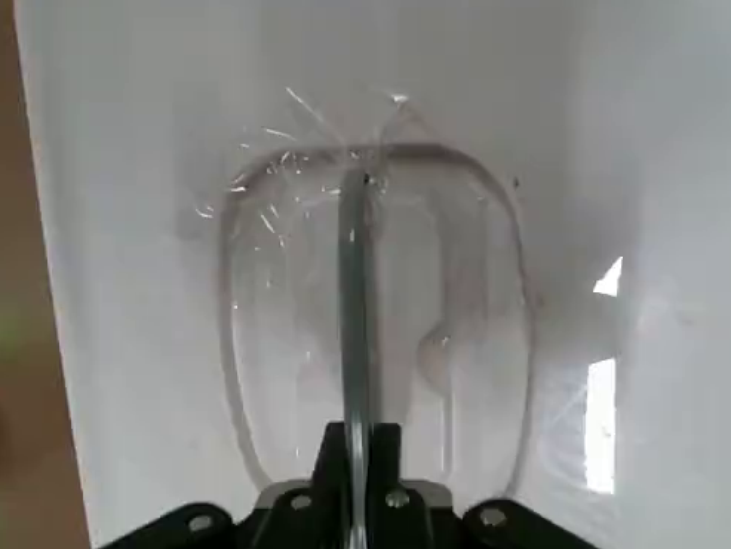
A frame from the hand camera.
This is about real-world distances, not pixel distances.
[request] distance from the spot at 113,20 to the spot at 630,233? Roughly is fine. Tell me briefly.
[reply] About 20 cm.
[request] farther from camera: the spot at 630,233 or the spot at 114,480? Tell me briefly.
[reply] Looks like the spot at 114,480.
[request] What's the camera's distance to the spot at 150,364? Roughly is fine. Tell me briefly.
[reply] Somewhere near 23 cm.
